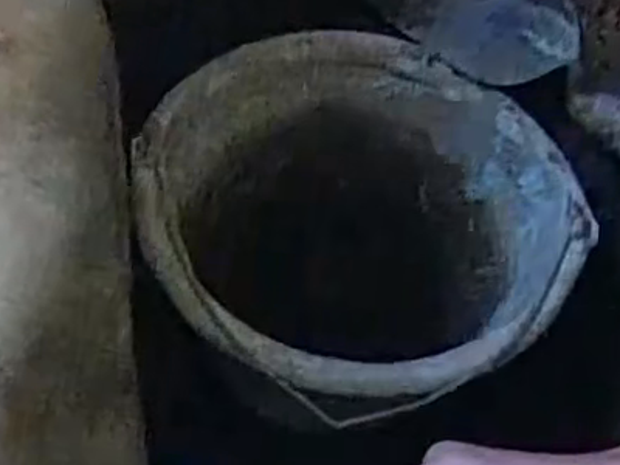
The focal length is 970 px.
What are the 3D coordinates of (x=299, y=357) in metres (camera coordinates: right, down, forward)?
(-0.005, 0.063, 0.490)

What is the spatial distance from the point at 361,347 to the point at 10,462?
38.6cm

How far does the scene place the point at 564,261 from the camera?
535mm

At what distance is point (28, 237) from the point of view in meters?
0.411

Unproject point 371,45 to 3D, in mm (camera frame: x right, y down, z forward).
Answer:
(38, -118, 620)

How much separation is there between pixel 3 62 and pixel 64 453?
0.581 feet

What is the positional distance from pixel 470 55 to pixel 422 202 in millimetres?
121

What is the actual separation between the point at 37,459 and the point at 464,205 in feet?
1.128

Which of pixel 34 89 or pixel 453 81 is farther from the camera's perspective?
pixel 453 81

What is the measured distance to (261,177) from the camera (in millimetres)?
684

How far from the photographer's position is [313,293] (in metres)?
0.753

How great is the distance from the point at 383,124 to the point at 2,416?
0.329m

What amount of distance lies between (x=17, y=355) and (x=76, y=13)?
15.6 centimetres

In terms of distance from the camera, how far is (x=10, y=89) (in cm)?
39.8

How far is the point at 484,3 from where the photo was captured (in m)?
0.637

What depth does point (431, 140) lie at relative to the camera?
65.7cm

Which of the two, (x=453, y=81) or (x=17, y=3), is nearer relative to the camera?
(x=17, y=3)

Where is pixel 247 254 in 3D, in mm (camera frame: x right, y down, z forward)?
(-48, 17, 729)

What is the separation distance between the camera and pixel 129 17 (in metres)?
0.676

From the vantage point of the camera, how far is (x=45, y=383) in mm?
429
